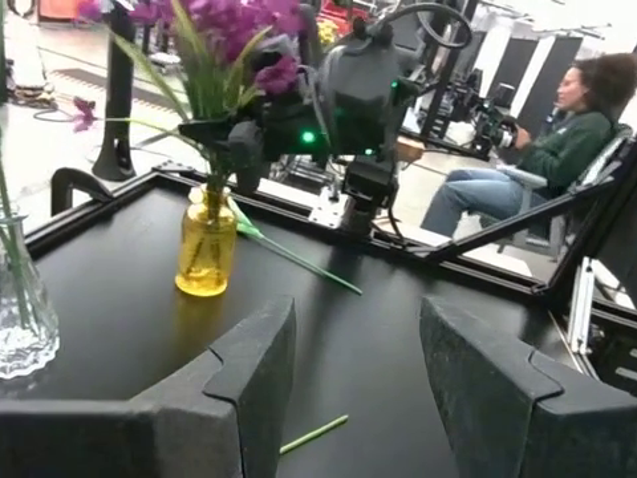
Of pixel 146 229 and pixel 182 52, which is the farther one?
pixel 146 229

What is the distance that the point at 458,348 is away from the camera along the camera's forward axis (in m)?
0.082

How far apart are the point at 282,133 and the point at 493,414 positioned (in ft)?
1.223

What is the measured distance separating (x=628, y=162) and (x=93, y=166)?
9.170ft

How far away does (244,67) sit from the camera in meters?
0.385

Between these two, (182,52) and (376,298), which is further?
(376,298)

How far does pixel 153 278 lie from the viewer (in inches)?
20.81

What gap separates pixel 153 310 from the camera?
47.9 cm

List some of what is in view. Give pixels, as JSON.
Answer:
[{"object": "person", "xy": [534, 146]}]

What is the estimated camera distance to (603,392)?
0.061m

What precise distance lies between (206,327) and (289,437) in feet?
0.522

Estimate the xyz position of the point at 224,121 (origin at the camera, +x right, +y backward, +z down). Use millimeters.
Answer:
(-91, -419, -114)

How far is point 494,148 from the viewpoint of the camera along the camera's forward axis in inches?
66.34

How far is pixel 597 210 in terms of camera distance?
645 mm

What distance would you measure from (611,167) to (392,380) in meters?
0.461

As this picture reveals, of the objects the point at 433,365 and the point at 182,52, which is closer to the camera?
the point at 433,365

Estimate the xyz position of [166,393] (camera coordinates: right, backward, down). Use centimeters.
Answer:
(-2.1, -6.0, 2.2)

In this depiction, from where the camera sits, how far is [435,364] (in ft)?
0.307
